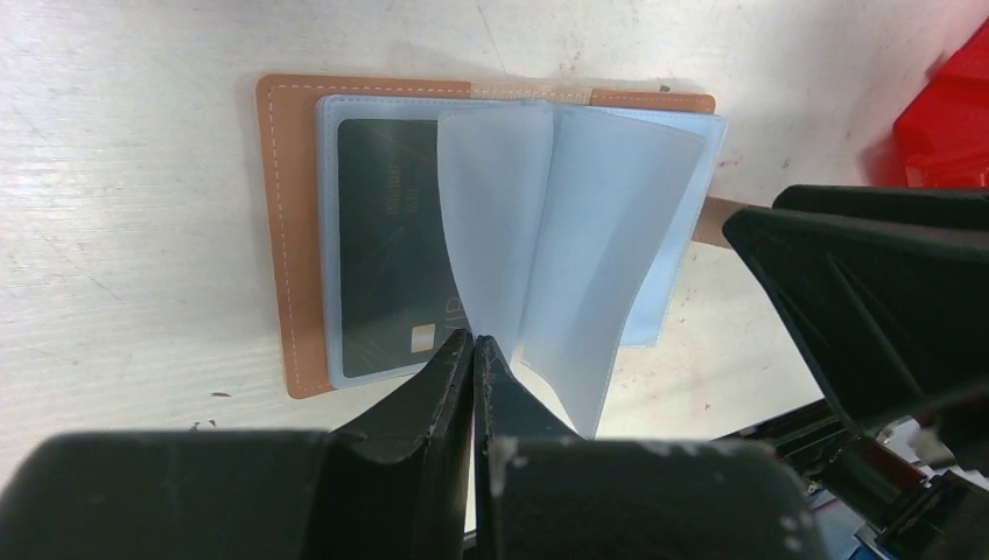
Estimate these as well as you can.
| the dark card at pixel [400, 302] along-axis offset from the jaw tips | 1.0 inches |
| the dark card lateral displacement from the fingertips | left: 1.0 inches |
